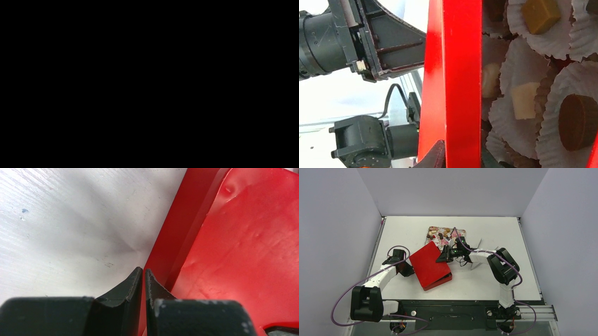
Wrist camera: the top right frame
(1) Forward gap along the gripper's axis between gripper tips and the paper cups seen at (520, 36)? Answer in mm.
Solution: 120
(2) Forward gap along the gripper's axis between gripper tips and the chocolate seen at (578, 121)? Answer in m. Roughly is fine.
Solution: 0.03
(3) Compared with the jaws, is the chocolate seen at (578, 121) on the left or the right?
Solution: right
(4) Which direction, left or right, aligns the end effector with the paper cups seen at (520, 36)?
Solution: right
